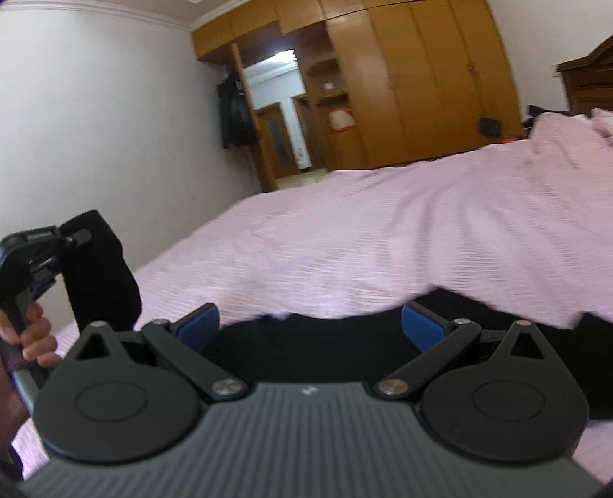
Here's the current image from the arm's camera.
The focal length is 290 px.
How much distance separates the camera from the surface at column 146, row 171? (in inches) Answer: 96.2 inches
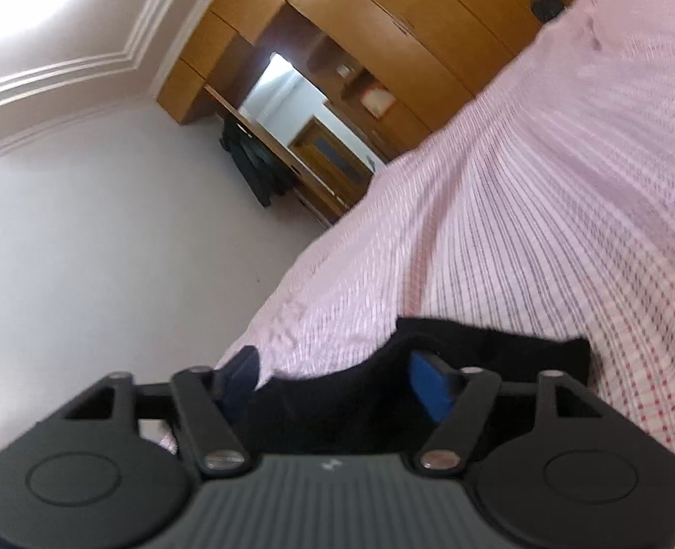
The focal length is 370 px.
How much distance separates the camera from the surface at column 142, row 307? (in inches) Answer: 96.1 inches
